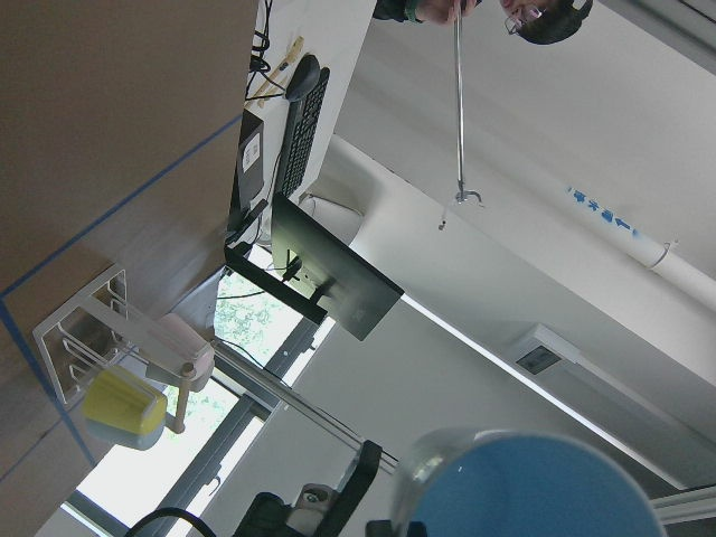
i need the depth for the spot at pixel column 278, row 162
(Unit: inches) It's roughly 53.0 in from the lens.
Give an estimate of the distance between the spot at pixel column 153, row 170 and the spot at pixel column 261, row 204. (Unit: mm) 612 mm or so.
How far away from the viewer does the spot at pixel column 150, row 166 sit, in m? The camera is 0.620 m from the spot at pixel column 150, row 166.
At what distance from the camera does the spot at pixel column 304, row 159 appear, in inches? The spot at pixel column 304, row 159 sits about 58.3 in away.
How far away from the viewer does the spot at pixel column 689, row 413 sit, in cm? The depth is 246.1 cm.
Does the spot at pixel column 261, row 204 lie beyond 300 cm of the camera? no
